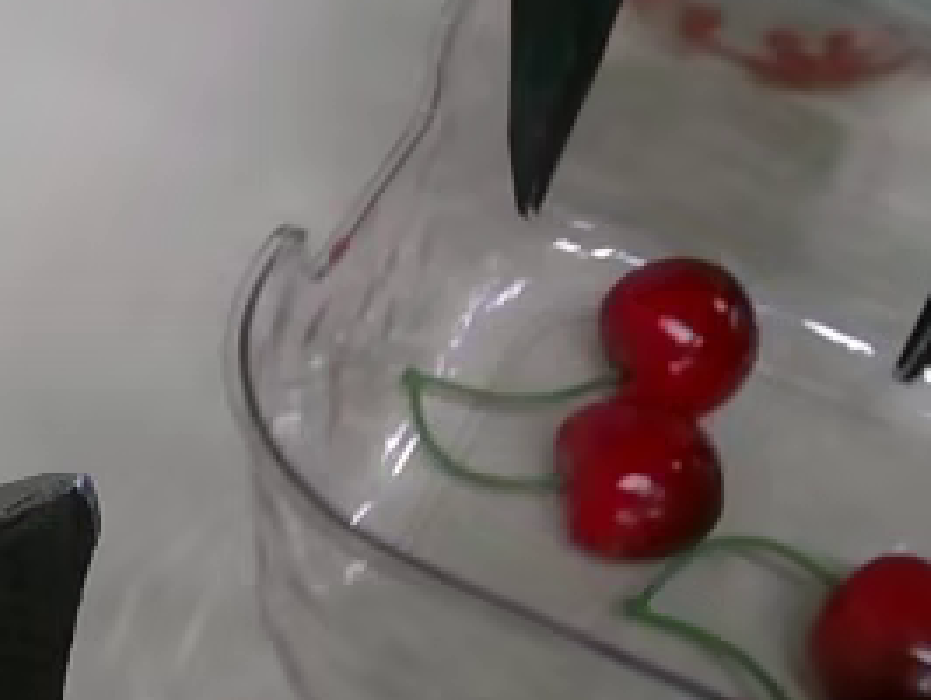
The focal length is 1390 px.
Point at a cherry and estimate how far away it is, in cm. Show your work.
Position in the image: (677, 327)
Edge pixels: (648, 268), (716, 403)
Size in pixels = √((716 − 648)² + (403 − 268)²) = 151 px
Actual size ≈ 2.9 cm
Depth = focal length × actual size ÷ size in pixels = 1390 × 2.9 ÷ 151 = 26.7 cm
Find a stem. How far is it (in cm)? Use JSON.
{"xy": [414, 379], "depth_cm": 27.6}
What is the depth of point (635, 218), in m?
0.310
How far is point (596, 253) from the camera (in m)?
0.302
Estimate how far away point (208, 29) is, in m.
0.341
